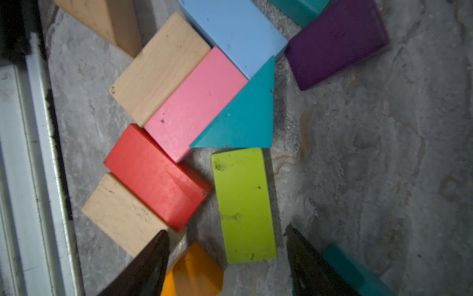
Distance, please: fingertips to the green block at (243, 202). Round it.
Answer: approximately 0.02 meters
